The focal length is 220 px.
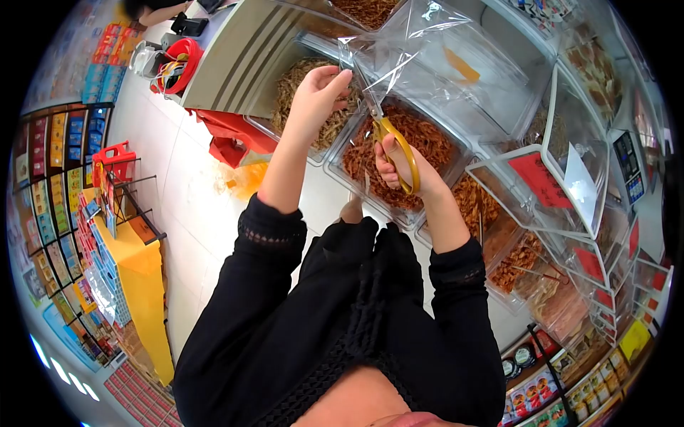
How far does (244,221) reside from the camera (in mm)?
284

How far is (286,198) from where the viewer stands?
0.28 meters

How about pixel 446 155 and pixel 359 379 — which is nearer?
pixel 359 379

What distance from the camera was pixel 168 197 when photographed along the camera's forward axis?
59.06 inches

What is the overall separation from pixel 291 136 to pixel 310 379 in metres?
0.26

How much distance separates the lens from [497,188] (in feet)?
2.16

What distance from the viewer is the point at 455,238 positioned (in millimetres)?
307

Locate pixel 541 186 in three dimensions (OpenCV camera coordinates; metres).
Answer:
(0.389, -0.045, 0.299)

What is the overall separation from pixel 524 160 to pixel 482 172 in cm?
42.5

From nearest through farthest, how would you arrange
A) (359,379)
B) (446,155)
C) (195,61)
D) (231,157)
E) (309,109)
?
1. (359,379)
2. (309,109)
3. (195,61)
4. (446,155)
5. (231,157)

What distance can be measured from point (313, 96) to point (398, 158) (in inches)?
5.22

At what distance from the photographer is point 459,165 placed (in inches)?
20.66

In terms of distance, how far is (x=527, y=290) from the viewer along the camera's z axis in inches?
27.55

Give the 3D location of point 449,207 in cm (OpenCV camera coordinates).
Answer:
(15.0, -0.3, 29.0)

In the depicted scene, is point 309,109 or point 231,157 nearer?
point 309,109

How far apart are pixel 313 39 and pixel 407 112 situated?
0.36 metres

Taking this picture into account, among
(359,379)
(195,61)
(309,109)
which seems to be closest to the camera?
(359,379)

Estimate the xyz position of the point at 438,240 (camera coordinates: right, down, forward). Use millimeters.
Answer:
(151, 50, 329)

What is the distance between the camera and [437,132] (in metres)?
0.55

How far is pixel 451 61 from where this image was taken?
31.7 cm

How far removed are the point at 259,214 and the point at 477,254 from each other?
0.33 metres

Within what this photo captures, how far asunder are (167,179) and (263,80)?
5.266ft
